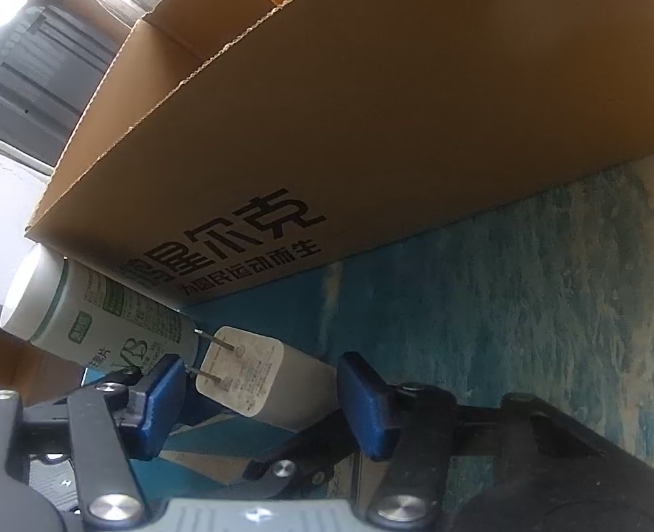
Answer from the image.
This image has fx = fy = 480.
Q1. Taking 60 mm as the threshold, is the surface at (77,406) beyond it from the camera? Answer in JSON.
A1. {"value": true}

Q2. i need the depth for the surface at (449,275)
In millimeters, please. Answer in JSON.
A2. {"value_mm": 193}

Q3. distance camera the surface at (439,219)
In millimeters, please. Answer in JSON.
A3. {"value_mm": 200}

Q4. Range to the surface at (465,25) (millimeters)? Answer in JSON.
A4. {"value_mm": 115}

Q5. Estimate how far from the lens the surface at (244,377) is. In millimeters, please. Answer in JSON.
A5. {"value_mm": 157}

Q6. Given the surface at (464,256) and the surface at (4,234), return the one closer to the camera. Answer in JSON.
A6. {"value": "surface at (464,256)"}

